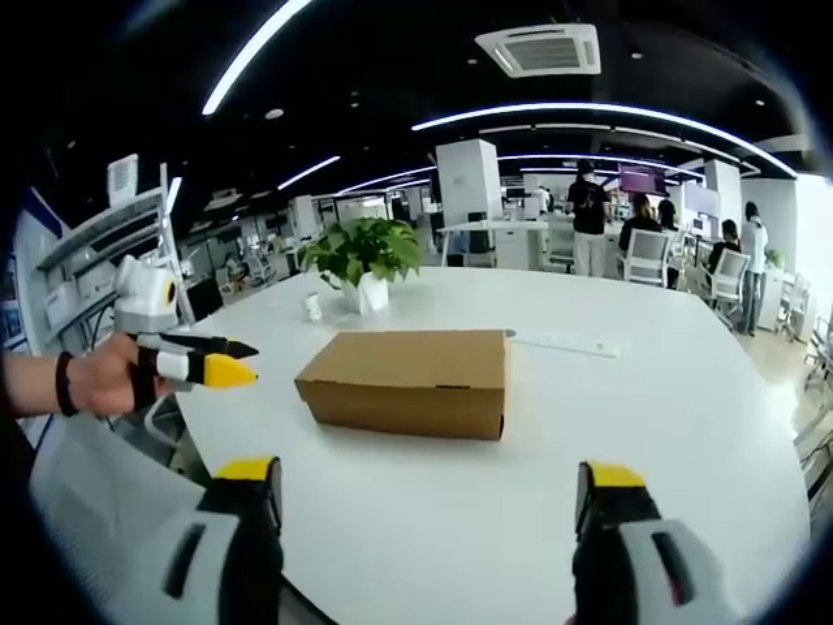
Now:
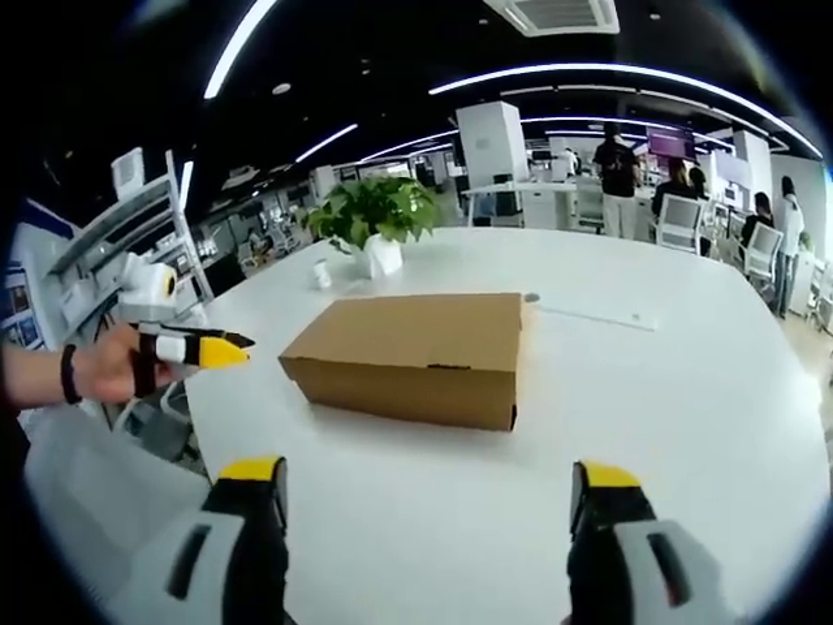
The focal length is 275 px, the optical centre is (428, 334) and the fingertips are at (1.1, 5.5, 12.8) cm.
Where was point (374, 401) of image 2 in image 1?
[382, 419]
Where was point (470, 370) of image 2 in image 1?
[470, 389]
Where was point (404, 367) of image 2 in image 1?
[415, 388]
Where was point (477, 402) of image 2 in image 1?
[475, 417]
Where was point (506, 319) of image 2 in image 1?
[495, 350]
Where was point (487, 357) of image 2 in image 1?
[483, 379]
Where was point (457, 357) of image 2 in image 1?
[456, 379]
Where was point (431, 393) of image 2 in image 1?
[434, 411]
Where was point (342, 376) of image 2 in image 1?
[357, 397]
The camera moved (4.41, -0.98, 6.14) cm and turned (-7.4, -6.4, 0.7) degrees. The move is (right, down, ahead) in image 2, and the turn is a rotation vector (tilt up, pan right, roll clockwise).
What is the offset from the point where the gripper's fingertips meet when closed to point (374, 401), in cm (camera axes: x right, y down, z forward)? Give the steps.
Match in image 1: (382, 419)
Lens distortion: small
Corrected for the turn = (382, 419) rotated by (7.4, 6.4, -0.7) degrees = (415, 381)
Shift in x = 415 - 374 = 41 px
Pixels from centre = 415 - 428 = -13 px
Depth = (focal length * move right - pixels from centre * move ahead) / shift = (275 * 4.41 - (-13) * 6.14) / 41 = (1212.75 - (-79.82)) / 41 = 1292.57 / 41 = 31.5 cm
Right of the camera ~ -6.4 cm
Down from the camera ~ 8.0 cm
Offset = (right, down, depth) - fingertips = (-6.4, 8.0, 31.5) - (1.1, 5.5, 12.8) = (-7.5, 2.5, 18.7) cm
If I closed now, would that point be between the fingertips? no
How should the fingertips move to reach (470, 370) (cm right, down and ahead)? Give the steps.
Match in image 1: (470, 389)
Lens distortion: small
Corrected for the turn = (470, 389) rotated by (7.4, 6.4, -0.7) degrees = (502, 353)
Shift in x = 502 - 470 = 32 px
Pixels from centre = 502 - 428 = 74 px
Depth = (focal length * move right - pixels from centre * move ahead) / shift = (275 * 4.41 - 74 * 6.14) / 32 = (1212.75 - 454.36) / 32 = 758.39 / 32 = 23.7 cm
Right of the camera = (x - centre x) * depth / focal length = (470 - 428) * 23.7 / 275 = 3.6 cm
Down from the camera = (y - centre y) * depth / focal length = (370 - 334) * 23.7 / 275 = 3.1 cm
Offset = (right, down, depth) - fingertips = (3.6, 3.1, 23.7) - (1.1, 5.5, 12.8) = (2.5, -2.4, 10.9) cm
If I closed now, would that point be between the fingertips? no
